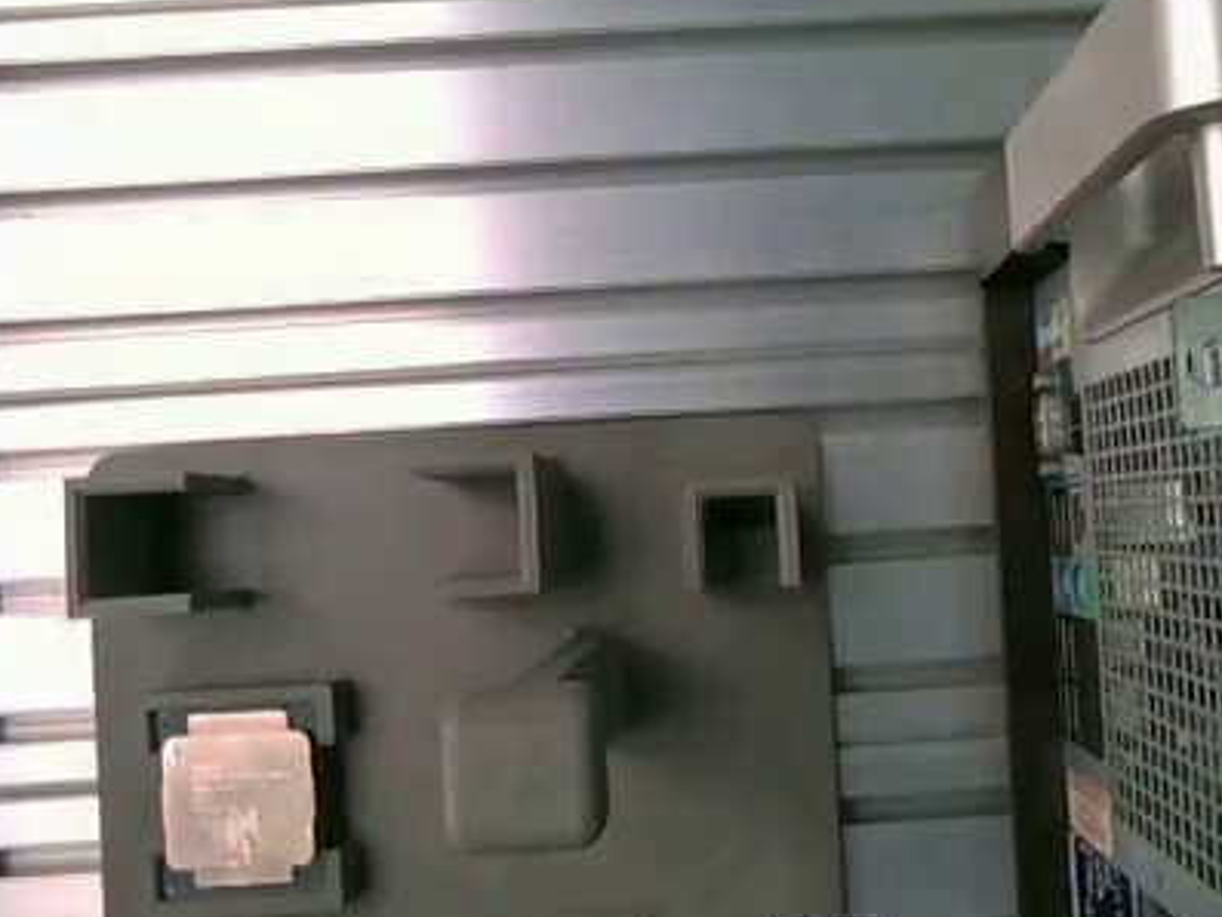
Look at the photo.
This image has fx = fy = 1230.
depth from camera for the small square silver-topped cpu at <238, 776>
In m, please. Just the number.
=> 0.345
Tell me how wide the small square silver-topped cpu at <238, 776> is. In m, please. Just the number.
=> 0.044
